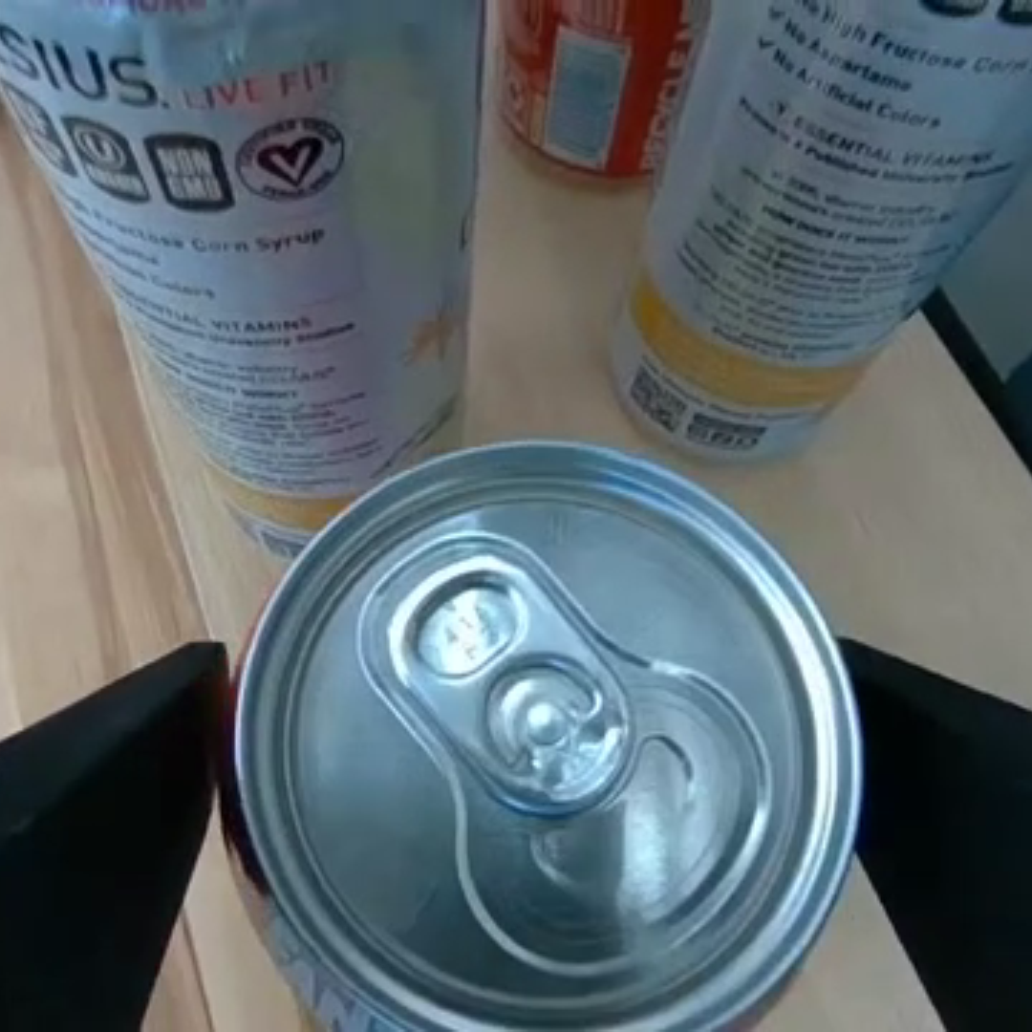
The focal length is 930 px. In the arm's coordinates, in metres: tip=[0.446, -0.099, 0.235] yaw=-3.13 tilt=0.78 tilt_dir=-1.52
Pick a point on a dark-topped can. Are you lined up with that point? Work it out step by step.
Dark-topped can: at (546, 746)
Where the gripper would land, going straight down: (527, 685)
Gap right in the image ≈ 0.001 m
Gap up in the image ≈ -0.011 m
Image right, in the arm's axes = (cos(yaw), sin(yaw)) = (cos(-3.13), sin(-3.13)) = (-1.000, -0.012)
Image up, in the arm's axes = (-sin(yaw), cos(yaw)) = (0.012, -1.000)
Move = gap right · image right + gap up · image up = 0.001 · (-1.000, -0.012) + (-0.011) · (0.012, -1.000) = (-0.001, 0.011) m
New position = tip + move = (0.446, -0.099) + (-0.001, 0.011) = (0.445, -0.088) m
Length of the move = √((-0.001)² + 0.011²) = 0.011 m
Lined up (within 0.02 m)? 0.011 < 0.02, so yes
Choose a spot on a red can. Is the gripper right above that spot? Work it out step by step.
Red can: at (591, 53)
Where the gripper would land, going straight down: (527, 685)
Gap right in the image ≈ 0.023 m
Gap up in the image ≈ 0.163 m
Image right, in the arm's axes = (cos(yaw), sin(yaw)) = (cos(-3.13), sin(-3.13)) = (-1.000, -0.012)
Image up, in the arm's axes = (-sin(yaw), cos(yaw)) = (0.012, -1.000)
Move = gap right · image right + gap up · image up = 0.023 · (-1.000, -0.012) + 0.163 · (0.012, -1.000) = (-0.021, -0.163) m
New position = tip + move = (0.446, -0.099) + (-0.021, -0.163) = (0.425, -0.262) m
Length of the move = √((-0.021)² + (-0.163)²) = 0.164 m
Lined up (within 0.02 m)? 0.164 ≥ 0.02, so no
